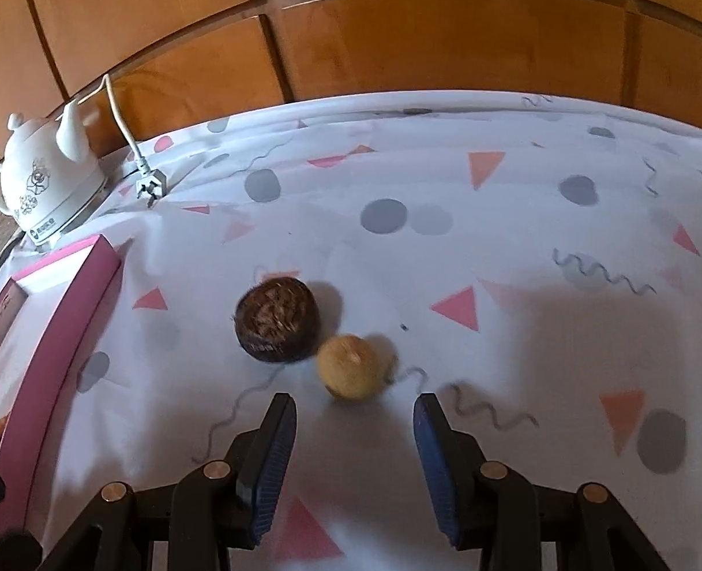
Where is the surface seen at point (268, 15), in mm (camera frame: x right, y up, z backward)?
(-89, 293, -296)

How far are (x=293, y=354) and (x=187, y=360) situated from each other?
0.061m

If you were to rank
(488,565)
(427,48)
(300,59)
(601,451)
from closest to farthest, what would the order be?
(488,565) < (601,451) < (427,48) < (300,59)

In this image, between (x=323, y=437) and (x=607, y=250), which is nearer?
(x=323, y=437)

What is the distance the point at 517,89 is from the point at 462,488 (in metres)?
0.371

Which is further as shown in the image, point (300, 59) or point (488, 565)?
point (300, 59)

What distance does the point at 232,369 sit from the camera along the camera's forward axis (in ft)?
0.530

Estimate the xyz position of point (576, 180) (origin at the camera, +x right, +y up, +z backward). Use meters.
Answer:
(0.155, 0.074, -0.202)

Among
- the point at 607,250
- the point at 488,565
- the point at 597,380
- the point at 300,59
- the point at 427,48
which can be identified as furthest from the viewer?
the point at 300,59

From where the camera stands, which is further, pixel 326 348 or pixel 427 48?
pixel 427 48

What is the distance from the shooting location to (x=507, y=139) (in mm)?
261

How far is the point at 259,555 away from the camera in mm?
99

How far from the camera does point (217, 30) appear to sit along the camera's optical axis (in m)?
0.306

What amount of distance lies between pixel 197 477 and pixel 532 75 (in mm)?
403

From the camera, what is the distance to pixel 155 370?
166 millimetres

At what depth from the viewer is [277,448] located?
0.090 metres

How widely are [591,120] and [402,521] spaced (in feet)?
1.208

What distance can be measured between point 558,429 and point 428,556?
0.069 meters

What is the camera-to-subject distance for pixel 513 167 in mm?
209

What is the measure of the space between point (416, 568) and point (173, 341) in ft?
0.535

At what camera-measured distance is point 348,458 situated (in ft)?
0.408

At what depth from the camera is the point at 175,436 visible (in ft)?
0.455

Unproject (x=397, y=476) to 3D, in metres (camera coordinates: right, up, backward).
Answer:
(0.017, -0.070, -0.116)
